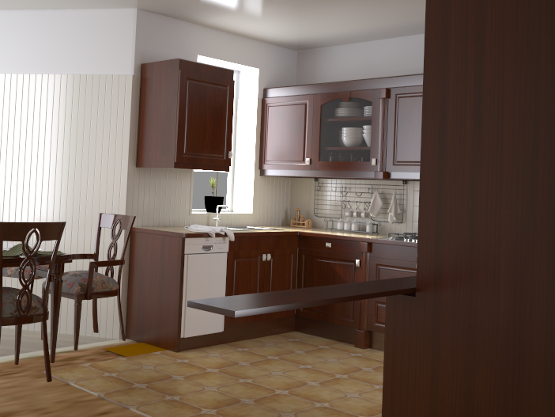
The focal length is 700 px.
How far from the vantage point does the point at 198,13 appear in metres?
5.17

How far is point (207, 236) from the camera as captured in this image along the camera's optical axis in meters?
4.91

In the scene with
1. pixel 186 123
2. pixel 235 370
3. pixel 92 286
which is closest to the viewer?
pixel 92 286

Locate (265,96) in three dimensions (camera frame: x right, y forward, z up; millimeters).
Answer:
(-109, 6153, 996)

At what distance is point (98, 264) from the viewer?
392 cm

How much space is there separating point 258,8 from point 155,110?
3.46 feet

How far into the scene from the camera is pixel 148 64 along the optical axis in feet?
16.7

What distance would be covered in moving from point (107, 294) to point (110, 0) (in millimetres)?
2175

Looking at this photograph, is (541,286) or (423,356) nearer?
(541,286)

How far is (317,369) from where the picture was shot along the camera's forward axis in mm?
4587

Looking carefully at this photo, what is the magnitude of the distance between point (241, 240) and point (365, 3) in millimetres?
1913

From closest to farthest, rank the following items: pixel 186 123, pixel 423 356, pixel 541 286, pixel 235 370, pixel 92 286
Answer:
pixel 541 286, pixel 423 356, pixel 92 286, pixel 235 370, pixel 186 123

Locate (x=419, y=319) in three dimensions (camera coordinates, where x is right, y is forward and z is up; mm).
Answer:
(514, 2621, -400)

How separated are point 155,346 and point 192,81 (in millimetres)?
1889

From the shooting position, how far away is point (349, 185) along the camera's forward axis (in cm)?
610

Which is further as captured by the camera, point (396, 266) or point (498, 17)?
point (396, 266)

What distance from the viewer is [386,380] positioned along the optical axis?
271 centimetres

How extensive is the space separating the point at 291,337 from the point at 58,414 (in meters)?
2.40

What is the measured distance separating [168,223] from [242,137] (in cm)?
123

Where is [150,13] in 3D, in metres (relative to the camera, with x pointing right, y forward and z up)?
(-0.96, 5.18, 1.48)

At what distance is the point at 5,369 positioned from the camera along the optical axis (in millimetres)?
4140

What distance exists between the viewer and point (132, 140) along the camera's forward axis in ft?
16.8
